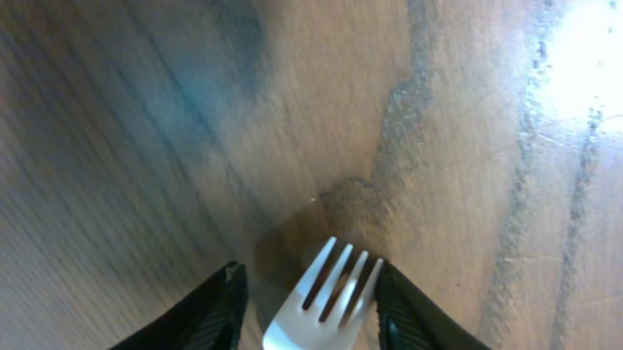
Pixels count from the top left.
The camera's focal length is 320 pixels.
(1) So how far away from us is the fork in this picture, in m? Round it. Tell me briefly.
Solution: Roughly 0.08 meters from the viewpoint.
